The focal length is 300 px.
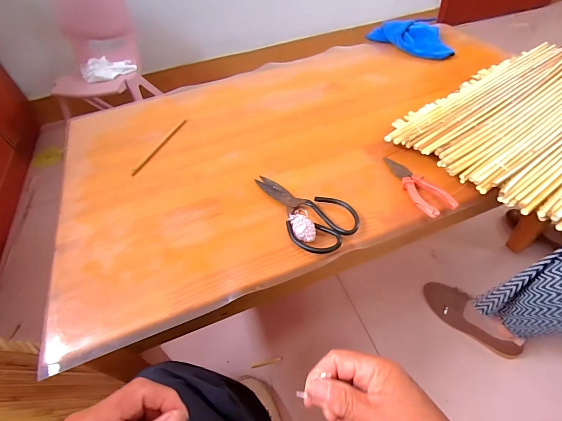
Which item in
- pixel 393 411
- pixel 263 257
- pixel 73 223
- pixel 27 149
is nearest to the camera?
pixel 393 411

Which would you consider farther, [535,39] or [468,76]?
[535,39]

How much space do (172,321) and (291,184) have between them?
0.283 meters

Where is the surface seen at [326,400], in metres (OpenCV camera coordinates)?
(0.034, 0.142, 0.227)

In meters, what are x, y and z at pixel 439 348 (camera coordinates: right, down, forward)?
(0.375, 0.328, 0.723)

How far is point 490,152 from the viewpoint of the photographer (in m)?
0.506

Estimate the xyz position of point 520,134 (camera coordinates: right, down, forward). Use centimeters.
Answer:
(41.6, -13.3, 52.9)

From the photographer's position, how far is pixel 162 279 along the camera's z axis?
43.4 cm

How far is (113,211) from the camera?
53.5 cm

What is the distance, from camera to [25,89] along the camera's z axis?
127.0cm

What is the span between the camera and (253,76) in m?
0.760

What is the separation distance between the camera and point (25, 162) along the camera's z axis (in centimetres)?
130.2

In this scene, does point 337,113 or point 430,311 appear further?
point 430,311

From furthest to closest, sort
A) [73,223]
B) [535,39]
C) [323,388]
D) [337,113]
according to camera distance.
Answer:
[535,39] > [337,113] > [73,223] > [323,388]

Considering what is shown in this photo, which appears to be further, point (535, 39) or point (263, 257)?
point (535, 39)

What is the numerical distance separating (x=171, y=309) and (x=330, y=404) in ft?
0.861

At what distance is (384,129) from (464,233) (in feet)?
1.743

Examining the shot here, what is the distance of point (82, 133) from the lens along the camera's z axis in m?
0.631

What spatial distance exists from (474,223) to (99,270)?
994 mm

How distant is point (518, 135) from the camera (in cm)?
52.8

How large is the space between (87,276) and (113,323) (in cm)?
9.9

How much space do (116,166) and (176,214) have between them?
189 mm

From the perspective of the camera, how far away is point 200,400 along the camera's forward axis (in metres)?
0.399
